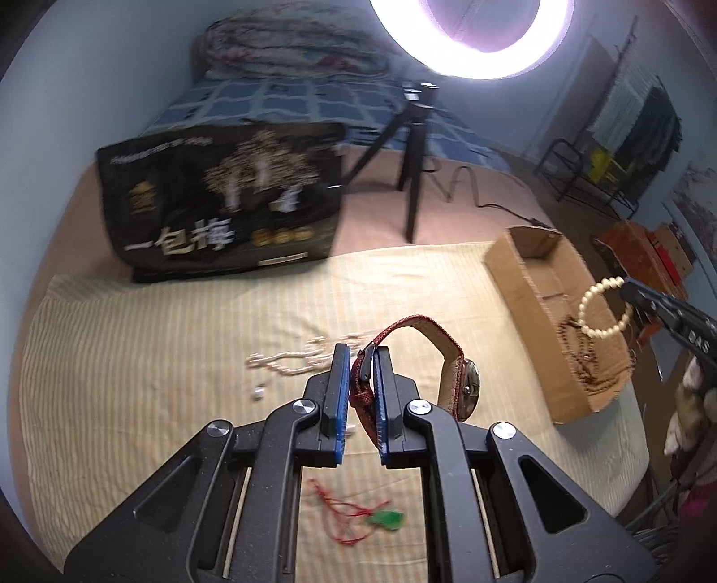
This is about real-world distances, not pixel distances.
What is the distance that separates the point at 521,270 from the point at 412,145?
0.19 meters

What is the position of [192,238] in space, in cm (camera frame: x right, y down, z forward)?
(-15.5, -4.2, 22.0)

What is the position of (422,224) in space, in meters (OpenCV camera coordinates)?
(0.092, -0.085, 0.389)

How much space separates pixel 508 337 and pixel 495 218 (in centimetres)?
25.1

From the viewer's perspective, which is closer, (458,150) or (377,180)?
(377,180)

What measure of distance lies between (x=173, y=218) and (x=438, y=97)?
1.74 metres

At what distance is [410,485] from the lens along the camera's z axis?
0.18m

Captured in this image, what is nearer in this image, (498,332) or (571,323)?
(498,332)

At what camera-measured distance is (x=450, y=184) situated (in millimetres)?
480

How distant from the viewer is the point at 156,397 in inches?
6.91

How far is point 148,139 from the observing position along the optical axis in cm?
15.1

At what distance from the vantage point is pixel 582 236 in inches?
50.49

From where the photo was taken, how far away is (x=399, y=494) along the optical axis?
179 mm

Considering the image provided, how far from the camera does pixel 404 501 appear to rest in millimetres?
176

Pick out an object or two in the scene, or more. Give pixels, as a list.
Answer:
- watch (453,377)

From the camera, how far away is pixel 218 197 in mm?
211

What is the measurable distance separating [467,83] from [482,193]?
4.590 feet

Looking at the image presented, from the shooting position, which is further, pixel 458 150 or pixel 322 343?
pixel 458 150
